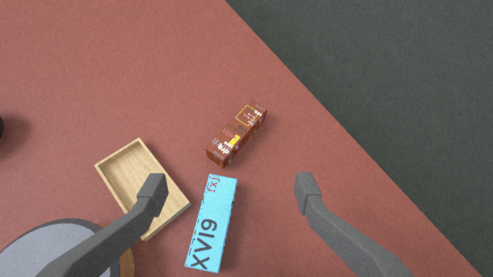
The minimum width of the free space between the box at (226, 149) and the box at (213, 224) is 12mm.
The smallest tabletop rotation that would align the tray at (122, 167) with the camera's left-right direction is 47°.
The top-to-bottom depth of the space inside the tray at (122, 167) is 8mm.
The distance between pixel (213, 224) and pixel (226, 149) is 64mm.
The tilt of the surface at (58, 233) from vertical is 90°.
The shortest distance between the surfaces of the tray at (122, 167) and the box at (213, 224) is 11mm.
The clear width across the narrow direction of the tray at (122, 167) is 39mm.
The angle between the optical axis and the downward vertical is 29°.
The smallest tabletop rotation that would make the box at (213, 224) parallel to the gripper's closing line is 79°.
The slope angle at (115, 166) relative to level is 0°.
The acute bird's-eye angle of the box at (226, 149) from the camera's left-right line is 54°.
